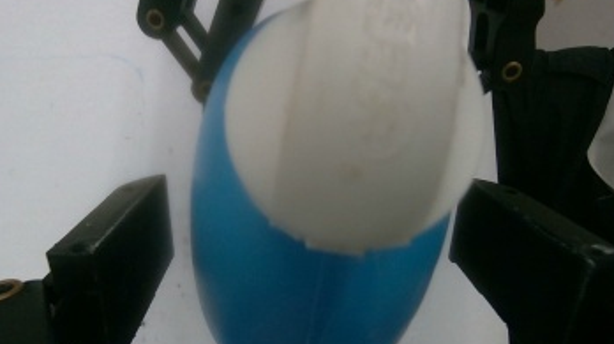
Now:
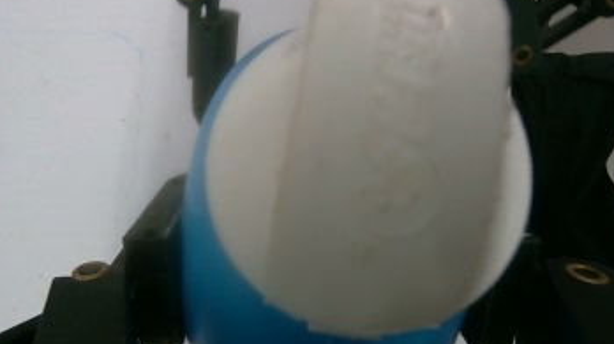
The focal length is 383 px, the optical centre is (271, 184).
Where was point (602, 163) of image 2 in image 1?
[584, 152]
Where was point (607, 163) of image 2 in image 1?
[588, 152]
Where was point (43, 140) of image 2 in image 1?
[51, 160]
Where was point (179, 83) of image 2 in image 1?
[177, 100]
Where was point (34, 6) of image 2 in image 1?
[36, 33]
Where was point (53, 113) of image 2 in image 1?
[60, 135]
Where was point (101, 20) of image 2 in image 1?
[100, 43]
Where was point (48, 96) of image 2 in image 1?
[54, 118]
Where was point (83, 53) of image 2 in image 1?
[85, 76]
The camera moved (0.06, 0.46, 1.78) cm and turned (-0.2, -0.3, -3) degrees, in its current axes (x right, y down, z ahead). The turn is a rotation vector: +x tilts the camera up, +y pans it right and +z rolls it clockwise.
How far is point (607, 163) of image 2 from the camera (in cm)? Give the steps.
Same point in image 1: (588, 152)
Lens distortion: small
With the camera's turn undone = (588, 152) rotated by (0.2, 0.3, 3) degrees = (593, 167)
Parallax in x = 593 - 607 = -14 px
Pixels from centre = 593 - 271 = 322 px
Depth = (focal length * move right - pixels from centre * move ahead) / parallax = (383 * 0.06 - 322 * 1.78) / (-14) = (22.98 - 573.16) / (-14) = -550.18 / (-14) = 39.3 cm
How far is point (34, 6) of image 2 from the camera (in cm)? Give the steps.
Same point in image 1: (36, 33)
Lens distortion: small
With the camera's turn undone = (36, 33) rotated by (0.2, 0.3, 3) degrees = (47, 20)
Parallax in y = 20 - 6 = 14 px
Pixels from centre = 20 - 184 = -164 px
Depth = (focal length * move down - pixels from centre * move ahead) / parallax = (383 * 0.46 - (-164) * 1.78) / 14 = (176.18 - (-291.92)) / 14 = 468.1 / 14 = 33.4 cm
